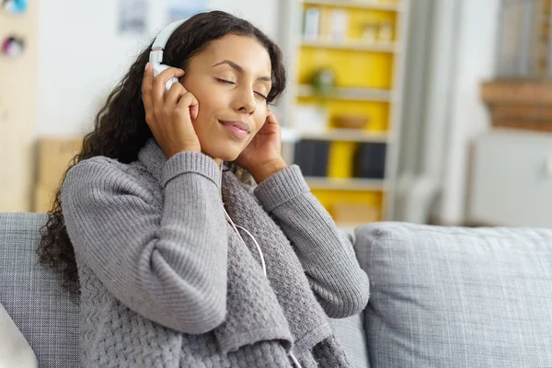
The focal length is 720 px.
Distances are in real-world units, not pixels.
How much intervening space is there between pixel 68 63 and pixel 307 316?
4.17 m

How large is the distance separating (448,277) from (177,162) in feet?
2.23

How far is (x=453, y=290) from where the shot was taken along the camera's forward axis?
5.07 ft

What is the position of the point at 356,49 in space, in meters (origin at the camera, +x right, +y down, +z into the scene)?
(0.61, -1.02, 5.45)

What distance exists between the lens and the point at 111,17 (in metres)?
5.07

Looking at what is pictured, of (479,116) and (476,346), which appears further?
(479,116)

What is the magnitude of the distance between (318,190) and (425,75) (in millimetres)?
1219

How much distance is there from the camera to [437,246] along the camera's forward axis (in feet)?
5.24

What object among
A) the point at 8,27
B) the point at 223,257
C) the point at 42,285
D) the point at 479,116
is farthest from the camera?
the point at 479,116

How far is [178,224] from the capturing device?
1131mm

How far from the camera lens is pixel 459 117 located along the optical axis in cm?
535

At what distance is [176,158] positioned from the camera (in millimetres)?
1223

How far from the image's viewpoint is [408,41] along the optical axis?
587 centimetres

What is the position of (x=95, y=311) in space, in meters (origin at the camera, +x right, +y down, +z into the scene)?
(-0.30, 0.21, 1.19)

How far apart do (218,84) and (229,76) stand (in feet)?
0.08

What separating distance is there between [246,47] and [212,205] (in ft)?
1.11

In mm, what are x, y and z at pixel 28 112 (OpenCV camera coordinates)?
(-1604, -461, 4676)

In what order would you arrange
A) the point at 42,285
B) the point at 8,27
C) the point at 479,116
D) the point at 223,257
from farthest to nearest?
the point at 479,116 → the point at 8,27 → the point at 42,285 → the point at 223,257

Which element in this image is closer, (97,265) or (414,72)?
(97,265)

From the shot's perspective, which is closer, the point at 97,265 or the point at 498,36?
the point at 97,265

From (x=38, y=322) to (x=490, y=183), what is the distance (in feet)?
13.9

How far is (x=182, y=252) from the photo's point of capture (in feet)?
3.55

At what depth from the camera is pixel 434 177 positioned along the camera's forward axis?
545 centimetres
